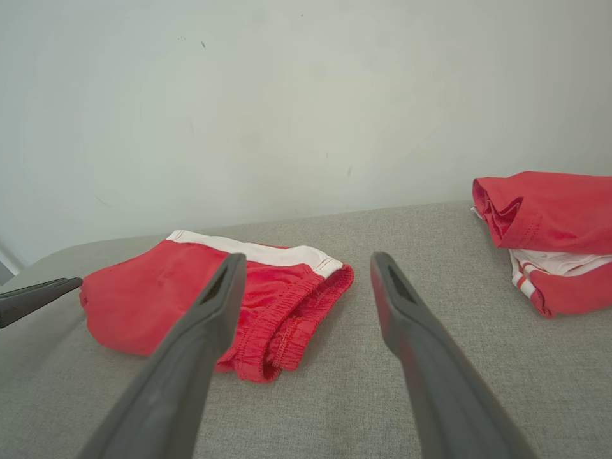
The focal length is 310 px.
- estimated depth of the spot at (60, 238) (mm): 826
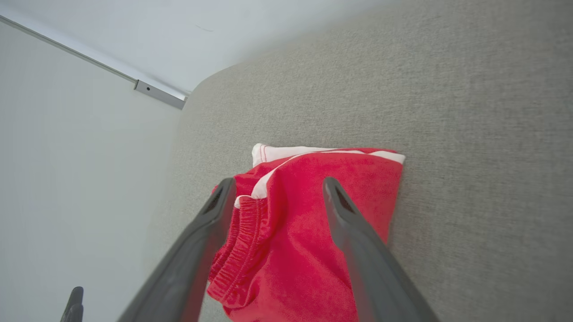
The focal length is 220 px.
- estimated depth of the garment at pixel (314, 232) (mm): 154
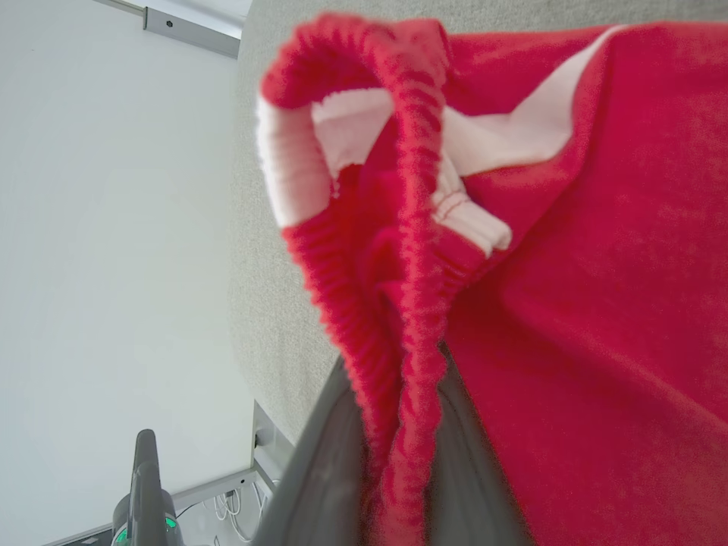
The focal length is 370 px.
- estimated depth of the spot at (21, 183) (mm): 583
